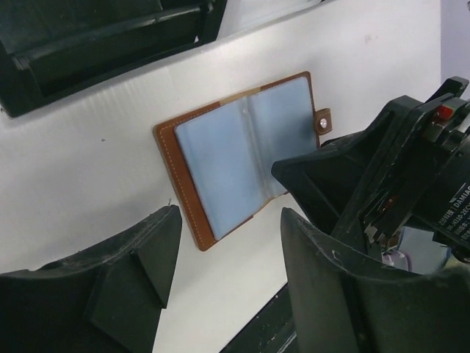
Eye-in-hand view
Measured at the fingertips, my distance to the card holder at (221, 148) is 3 inches.
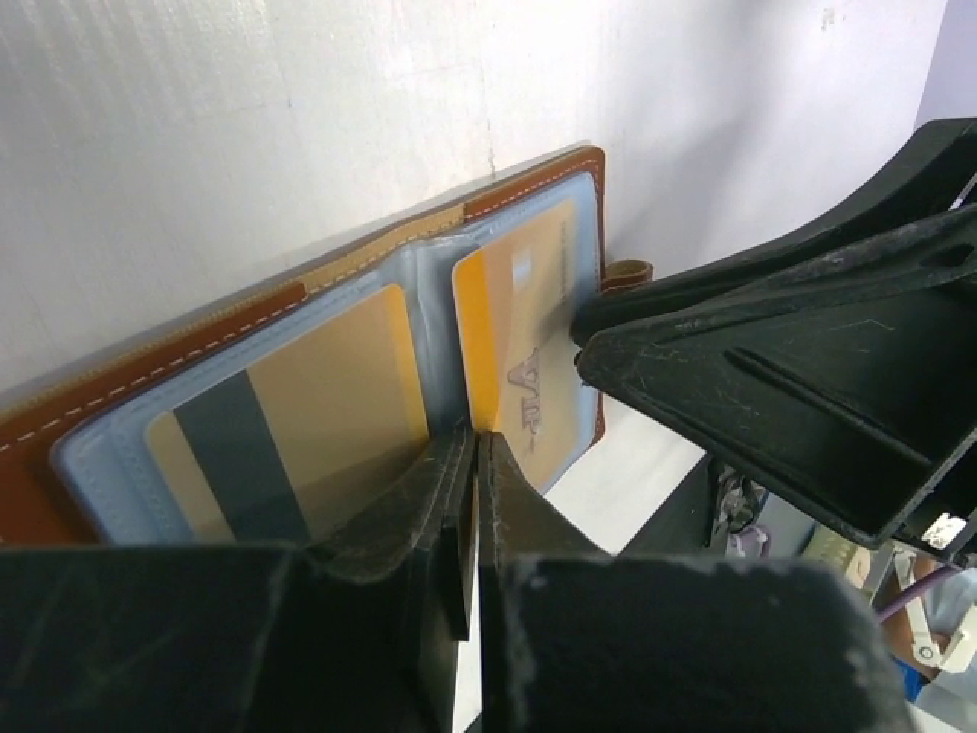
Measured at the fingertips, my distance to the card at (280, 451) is 2 inches.
